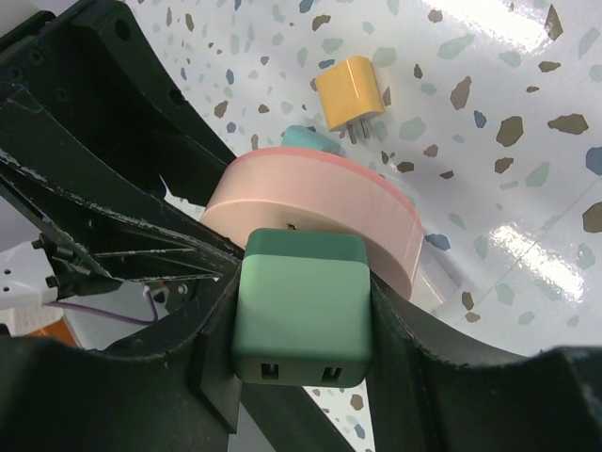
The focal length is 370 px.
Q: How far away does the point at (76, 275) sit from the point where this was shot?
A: 41.8 cm.
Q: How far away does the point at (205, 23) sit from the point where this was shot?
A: 39.3 cm.
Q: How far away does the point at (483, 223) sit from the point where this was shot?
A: 25.2 cm.
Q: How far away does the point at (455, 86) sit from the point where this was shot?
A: 24.6 cm.
